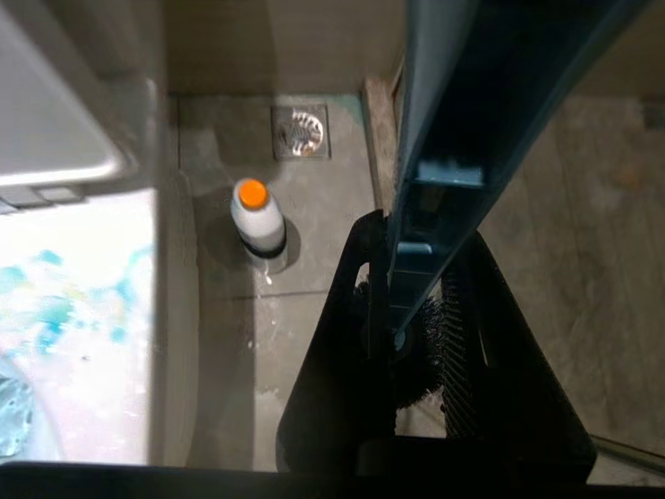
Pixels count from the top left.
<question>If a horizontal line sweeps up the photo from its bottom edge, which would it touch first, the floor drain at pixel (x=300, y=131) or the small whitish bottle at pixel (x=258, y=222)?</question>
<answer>the small whitish bottle</answer>
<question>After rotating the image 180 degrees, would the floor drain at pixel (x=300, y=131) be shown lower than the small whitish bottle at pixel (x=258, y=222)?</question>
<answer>yes</answer>
